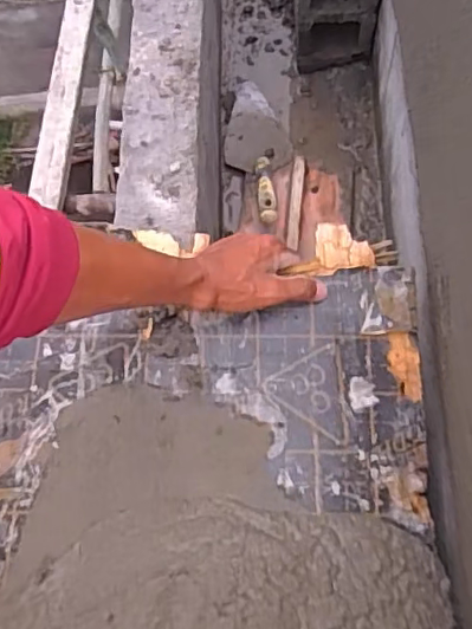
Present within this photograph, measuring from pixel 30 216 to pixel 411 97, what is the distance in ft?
1.582

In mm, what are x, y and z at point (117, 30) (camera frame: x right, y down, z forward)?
(-403, -965, 2141)

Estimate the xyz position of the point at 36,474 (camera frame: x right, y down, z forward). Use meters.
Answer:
(-0.177, 0.138, 0.617)

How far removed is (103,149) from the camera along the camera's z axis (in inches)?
79.63

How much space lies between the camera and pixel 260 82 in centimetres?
109.7

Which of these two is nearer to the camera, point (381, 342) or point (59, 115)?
point (381, 342)

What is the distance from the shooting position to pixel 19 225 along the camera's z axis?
1.371ft

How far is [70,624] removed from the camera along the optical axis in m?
0.557

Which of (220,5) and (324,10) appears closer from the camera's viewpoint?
(324,10)

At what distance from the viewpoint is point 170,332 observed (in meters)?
0.652

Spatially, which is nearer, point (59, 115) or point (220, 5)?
point (220, 5)

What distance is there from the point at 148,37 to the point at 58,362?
1.350 feet

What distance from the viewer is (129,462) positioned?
24.49 inches

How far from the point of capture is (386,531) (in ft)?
2.011

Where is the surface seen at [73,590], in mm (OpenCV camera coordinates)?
(-131, 217, 575)

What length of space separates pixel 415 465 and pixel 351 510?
0.073 m

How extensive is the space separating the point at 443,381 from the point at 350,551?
0.173 m

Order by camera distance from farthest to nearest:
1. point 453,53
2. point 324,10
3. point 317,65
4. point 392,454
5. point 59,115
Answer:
point 59,115 → point 317,65 → point 324,10 → point 392,454 → point 453,53

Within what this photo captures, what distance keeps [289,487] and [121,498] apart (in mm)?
148

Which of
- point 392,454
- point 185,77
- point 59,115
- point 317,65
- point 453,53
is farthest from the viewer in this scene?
point 59,115

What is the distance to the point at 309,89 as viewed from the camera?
1.087 metres

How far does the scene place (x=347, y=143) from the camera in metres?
1.052

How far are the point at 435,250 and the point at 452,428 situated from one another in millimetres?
165
